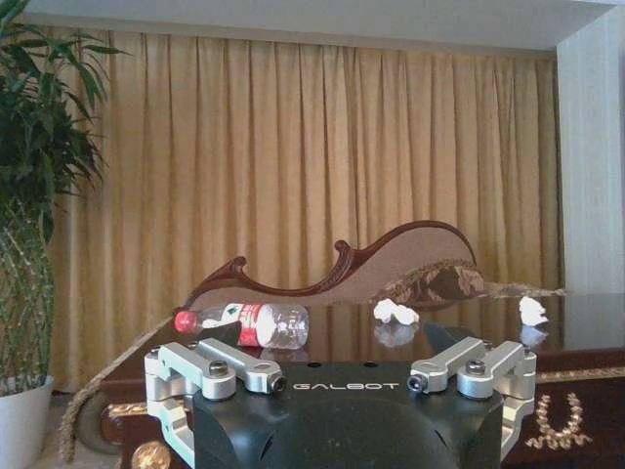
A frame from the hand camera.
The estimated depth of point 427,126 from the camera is 283.6 centimeters.
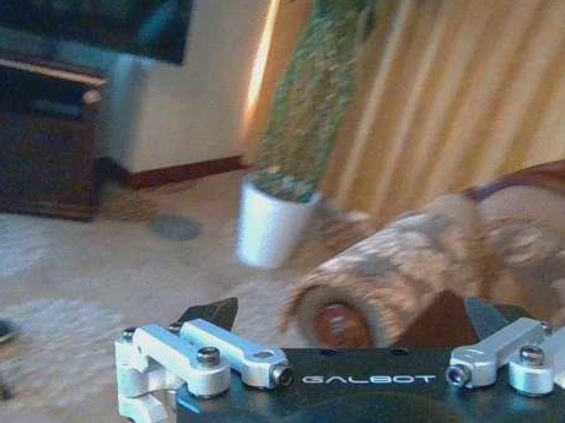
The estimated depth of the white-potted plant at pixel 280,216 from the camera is 201.7 centimeters.
